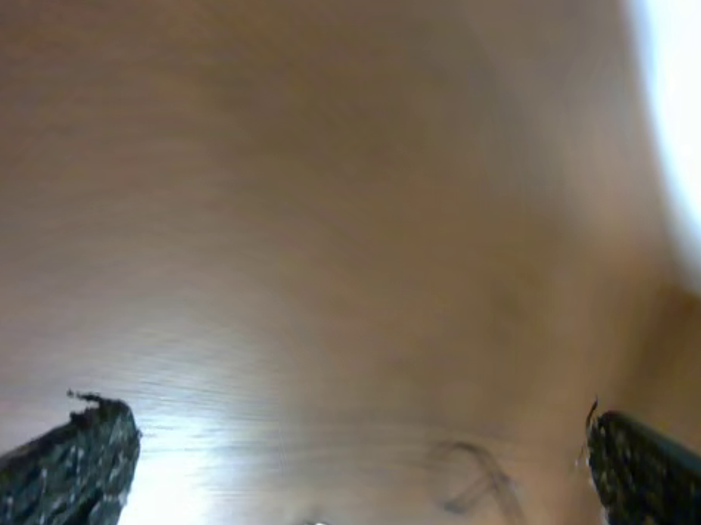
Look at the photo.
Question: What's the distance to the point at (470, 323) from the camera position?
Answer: 355 millimetres

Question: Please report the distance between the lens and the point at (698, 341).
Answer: 956 millimetres

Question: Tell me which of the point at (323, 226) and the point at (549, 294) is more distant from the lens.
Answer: The point at (549, 294)

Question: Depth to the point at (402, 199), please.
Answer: 263 millimetres

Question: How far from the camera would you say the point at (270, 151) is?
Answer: 202 millimetres

